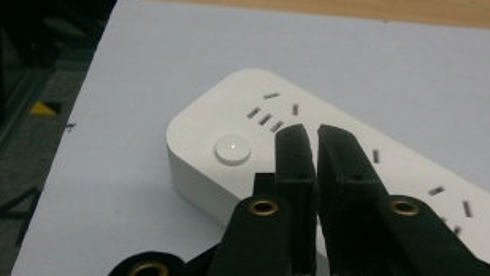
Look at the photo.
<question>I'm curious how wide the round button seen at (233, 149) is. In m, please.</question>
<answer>0.014 metres</answer>
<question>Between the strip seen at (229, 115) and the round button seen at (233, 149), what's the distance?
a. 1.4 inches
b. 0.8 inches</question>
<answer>b.</answer>
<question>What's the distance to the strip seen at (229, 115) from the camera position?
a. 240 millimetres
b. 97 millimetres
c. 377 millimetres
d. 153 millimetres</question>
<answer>d.</answer>
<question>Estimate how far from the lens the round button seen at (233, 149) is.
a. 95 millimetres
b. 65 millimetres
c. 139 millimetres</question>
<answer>c.</answer>
